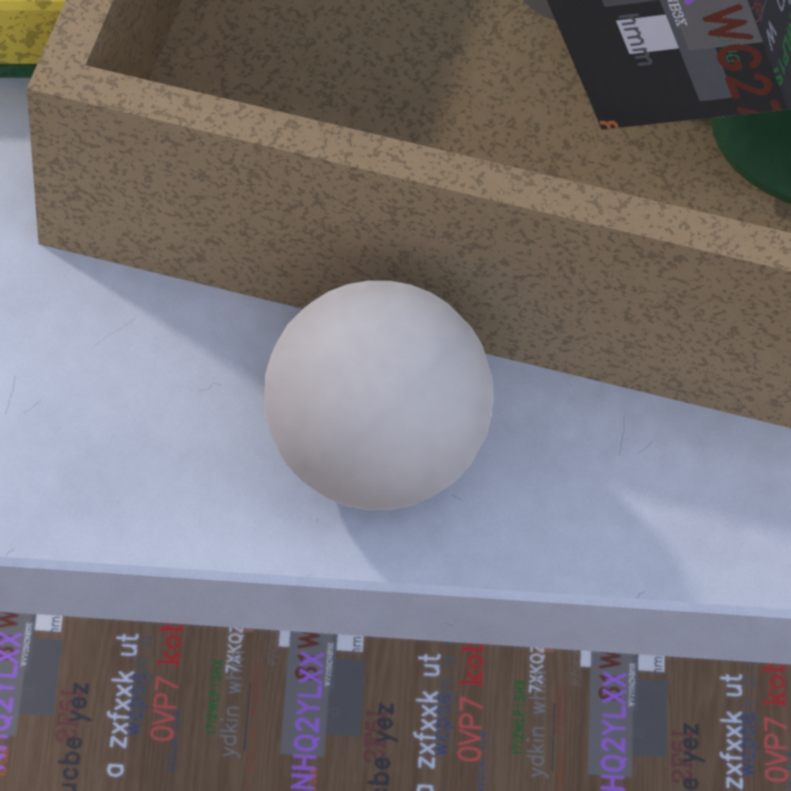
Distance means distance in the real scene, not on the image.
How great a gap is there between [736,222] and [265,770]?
2.635ft

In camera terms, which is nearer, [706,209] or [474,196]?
[474,196]

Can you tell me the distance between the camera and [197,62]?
1100 millimetres

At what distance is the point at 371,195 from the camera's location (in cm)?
99.4

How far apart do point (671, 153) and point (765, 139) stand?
3.0 centimetres

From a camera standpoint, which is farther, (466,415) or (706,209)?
(706,209)

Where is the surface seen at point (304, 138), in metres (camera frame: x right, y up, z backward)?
(-0.026, 0.075, -0.991)

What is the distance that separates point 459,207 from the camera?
0.99m

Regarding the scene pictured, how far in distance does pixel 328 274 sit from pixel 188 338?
0.05 m

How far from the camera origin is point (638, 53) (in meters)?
0.98

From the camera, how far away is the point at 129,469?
1.01 m

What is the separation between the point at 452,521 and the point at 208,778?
74.3cm

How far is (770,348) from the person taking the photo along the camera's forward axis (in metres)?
1.00

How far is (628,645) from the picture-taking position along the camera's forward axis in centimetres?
101.2

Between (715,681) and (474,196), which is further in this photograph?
(715,681)

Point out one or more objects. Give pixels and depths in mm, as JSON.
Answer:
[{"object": "ball", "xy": [378, 395], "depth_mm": 957}]

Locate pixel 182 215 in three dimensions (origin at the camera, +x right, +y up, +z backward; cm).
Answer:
(-6.4, 5.4, -102.7)

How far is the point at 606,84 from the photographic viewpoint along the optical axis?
3.250 ft
